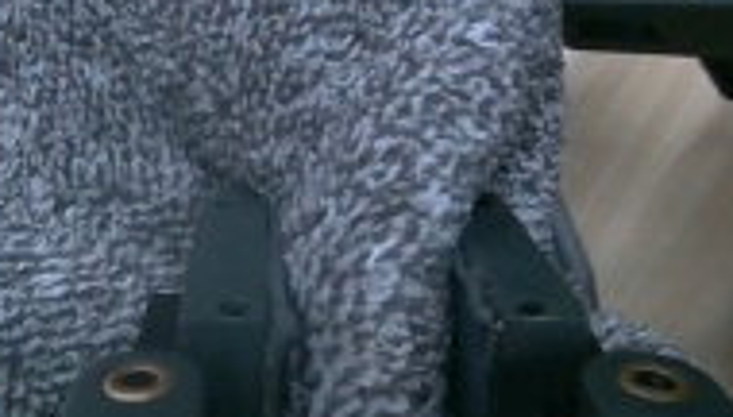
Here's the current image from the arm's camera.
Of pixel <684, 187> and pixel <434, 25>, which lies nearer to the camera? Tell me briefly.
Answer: pixel <434, 25>
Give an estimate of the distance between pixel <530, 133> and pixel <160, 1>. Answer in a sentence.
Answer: I get 0.045 m.
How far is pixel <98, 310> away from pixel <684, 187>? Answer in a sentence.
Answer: The distance is about 0.143 m.
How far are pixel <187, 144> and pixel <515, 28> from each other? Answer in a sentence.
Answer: I'd say 0.040 m.
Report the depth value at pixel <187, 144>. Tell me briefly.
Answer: Approximately 0.100 m.
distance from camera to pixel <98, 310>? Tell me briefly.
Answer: Depth: 0.095 m.
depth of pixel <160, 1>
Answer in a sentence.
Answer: Pixel <160, 1> sits about 0.096 m away.
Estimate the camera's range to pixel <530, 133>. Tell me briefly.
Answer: Close to 0.096 m.
